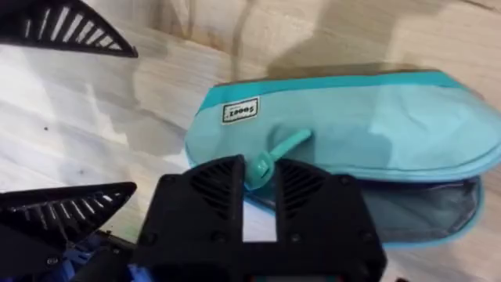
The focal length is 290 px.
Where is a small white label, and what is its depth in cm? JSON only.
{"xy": [240, 111], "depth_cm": 23.3}
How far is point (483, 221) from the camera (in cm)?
27.2
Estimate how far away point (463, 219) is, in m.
0.192
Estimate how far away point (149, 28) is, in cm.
26.9
